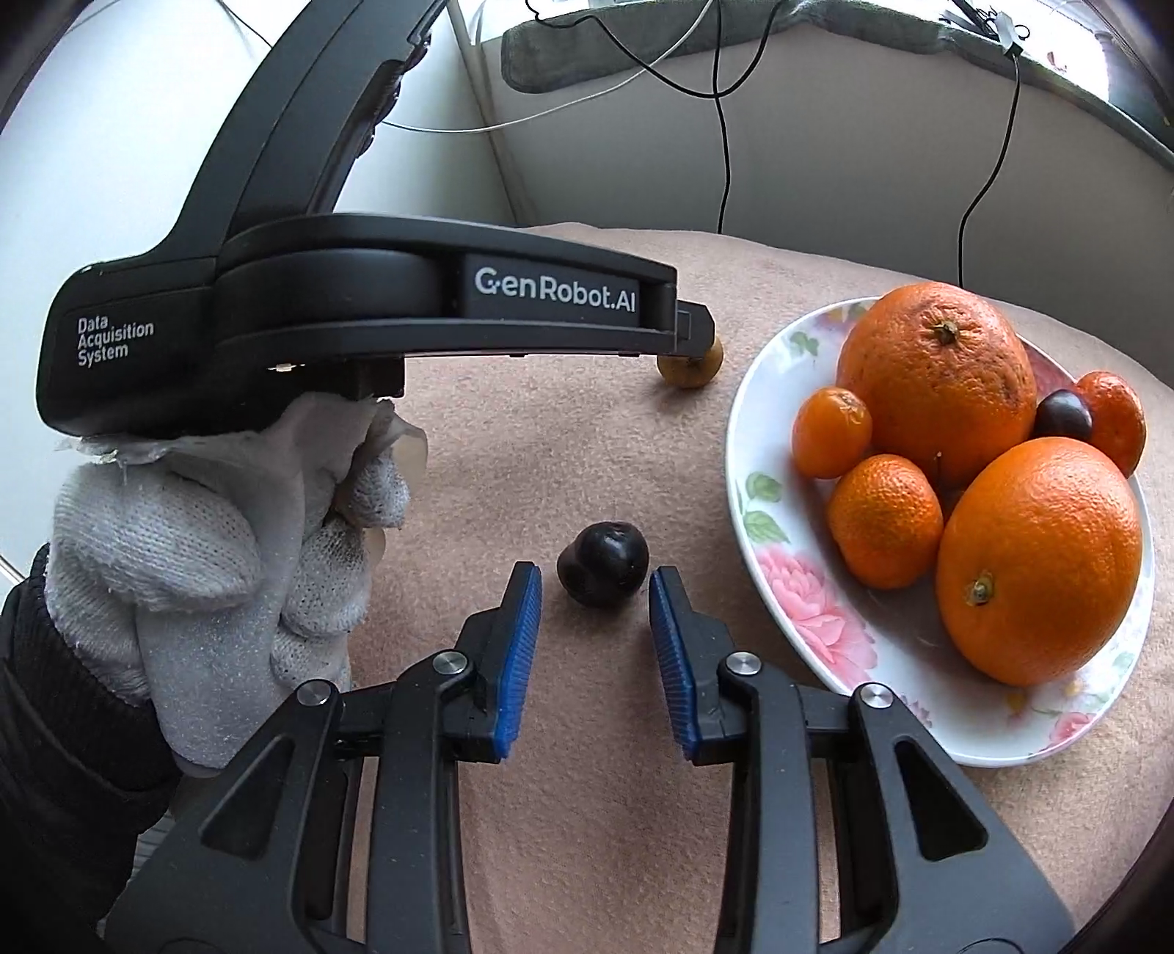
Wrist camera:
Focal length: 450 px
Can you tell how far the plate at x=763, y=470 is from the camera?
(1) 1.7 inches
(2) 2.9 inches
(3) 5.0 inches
(3)

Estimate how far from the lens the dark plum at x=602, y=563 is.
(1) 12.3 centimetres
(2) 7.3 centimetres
(1)

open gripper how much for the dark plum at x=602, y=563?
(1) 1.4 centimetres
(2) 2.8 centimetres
(2)

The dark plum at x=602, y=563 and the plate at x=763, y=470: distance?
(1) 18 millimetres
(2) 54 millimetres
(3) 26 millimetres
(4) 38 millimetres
(2)

